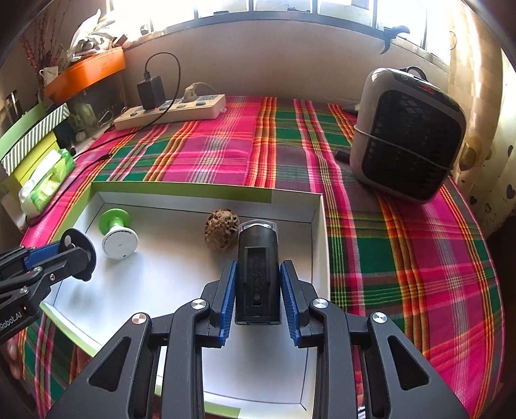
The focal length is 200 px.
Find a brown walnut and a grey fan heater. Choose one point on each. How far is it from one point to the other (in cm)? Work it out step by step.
Brown walnut: pixel (223, 234), depth ≈ 13.5 cm
Grey fan heater: pixel (409, 135), depth ≈ 12.8 cm
Gap in the image plane ≈ 18.1 cm
Depth gap = 13.5 - 12.8 = 0.7 cm
Straight-line distance = sqrt(gap in the image plane^2 + depth gap^2) = sqrt(18.1^2 + 0.7^2) = 18.1 cm
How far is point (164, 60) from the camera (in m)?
0.35
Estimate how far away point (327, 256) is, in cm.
10.7
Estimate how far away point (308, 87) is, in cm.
37.2
